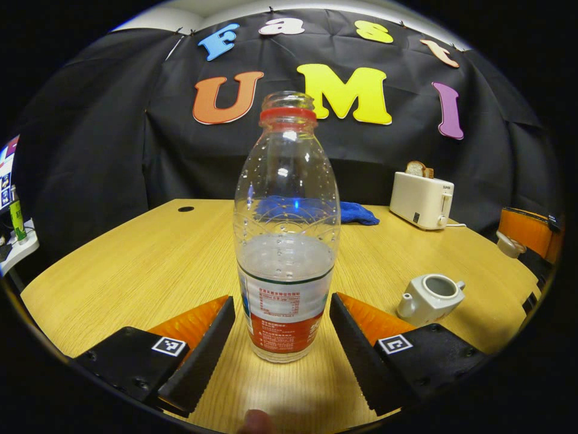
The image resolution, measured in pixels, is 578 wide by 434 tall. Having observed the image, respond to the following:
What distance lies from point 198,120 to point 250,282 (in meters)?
0.75

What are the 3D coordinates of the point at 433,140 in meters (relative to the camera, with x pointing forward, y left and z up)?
(0.569, -0.601, 0.362)

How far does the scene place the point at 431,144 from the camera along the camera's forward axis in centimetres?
57.7

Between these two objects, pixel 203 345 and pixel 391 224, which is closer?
pixel 203 345

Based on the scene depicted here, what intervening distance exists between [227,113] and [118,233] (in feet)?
1.89

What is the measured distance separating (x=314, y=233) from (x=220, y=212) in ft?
1.58

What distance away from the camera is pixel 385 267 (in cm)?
26.8

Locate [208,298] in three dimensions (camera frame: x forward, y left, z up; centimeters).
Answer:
(19.1, 9.4, -10.7)

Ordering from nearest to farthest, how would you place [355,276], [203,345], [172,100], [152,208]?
[203,345]
[355,276]
[172,100]
[152,208]

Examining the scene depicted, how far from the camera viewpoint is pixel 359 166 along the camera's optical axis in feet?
2.08

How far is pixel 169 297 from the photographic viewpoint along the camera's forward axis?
0.18m

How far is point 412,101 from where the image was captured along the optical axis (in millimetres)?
527

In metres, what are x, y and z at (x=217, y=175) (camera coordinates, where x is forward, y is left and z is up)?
(0.667, 0.267, 0.178)

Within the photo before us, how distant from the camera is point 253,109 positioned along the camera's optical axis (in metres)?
0.58

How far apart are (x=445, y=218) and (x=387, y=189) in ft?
0.97

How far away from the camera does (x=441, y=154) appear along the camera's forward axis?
581 mm

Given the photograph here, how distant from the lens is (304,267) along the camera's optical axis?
0.291 ft

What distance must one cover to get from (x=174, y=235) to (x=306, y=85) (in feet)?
2.26

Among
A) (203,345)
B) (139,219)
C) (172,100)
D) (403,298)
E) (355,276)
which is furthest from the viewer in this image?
(172,100)

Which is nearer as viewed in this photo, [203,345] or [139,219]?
[203,345]

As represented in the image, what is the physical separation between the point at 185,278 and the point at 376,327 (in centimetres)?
23.7

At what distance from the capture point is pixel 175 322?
86 mm
